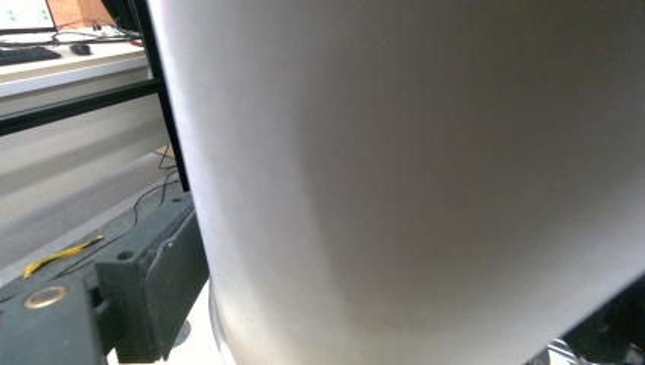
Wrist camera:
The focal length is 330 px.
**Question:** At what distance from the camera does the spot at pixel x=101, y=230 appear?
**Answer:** 1.490 m

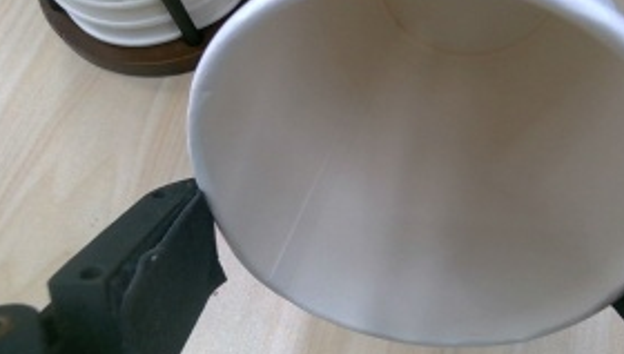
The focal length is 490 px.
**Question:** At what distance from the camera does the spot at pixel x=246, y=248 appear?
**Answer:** 0.092 m

